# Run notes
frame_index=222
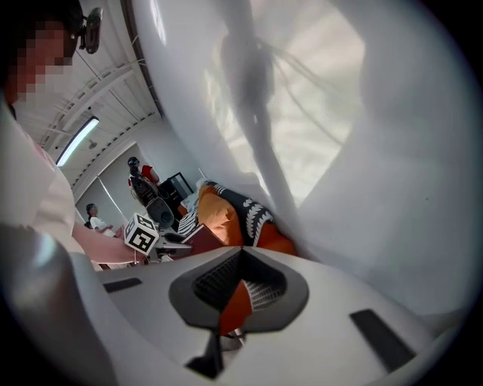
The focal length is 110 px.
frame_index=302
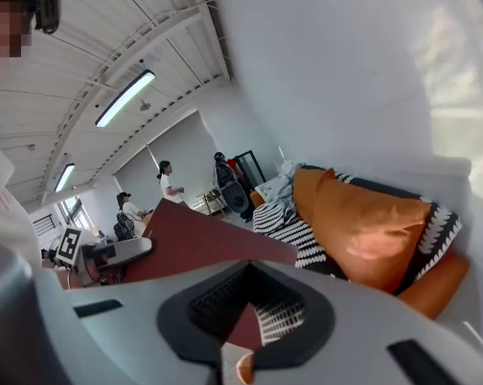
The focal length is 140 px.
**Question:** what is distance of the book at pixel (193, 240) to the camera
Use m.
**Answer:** approximately 0.205 metres

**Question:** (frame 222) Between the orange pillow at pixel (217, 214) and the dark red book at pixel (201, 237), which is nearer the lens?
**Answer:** the dark red book

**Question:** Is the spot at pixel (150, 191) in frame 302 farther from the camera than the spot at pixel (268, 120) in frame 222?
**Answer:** yes

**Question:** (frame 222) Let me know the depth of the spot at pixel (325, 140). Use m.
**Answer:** approximately 0.115 metres

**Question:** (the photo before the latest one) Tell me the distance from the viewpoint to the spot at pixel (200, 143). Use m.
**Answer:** approximately 0.699 metres

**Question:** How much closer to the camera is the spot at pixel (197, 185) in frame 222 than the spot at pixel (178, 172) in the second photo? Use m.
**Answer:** 1.881 metres

